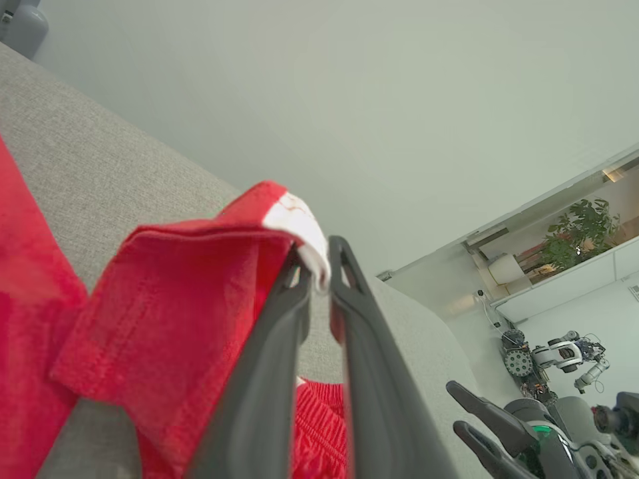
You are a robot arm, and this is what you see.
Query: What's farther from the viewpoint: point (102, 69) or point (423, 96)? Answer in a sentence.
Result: Between point (102, 69) and point (423, 96), the one lying at greater depth is point (423, 96).
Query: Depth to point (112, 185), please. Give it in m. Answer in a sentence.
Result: Along the camera's viewing axis, point (112, 185) is 0.198 m out.
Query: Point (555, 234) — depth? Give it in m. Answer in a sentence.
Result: The distance from the camera to point (555, 234) comes out to 3.711 m.
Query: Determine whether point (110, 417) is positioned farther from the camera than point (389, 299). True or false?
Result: false
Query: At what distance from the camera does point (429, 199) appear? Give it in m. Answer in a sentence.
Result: As far as I can tell, point (429, 199) is 0.730 m from the camera.
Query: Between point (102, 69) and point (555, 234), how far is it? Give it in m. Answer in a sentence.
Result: Point (102, 69) lies at a distance from point (555, 234) of about 4.427 m.
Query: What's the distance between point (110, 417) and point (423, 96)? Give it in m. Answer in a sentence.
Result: The direct distance between point (110, 417) and point (423, 96) works out to 0.574 m.
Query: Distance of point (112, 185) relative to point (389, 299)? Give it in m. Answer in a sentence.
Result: The actual distance between point (389, 299) and point (112, 185) is close to 0.380 m.
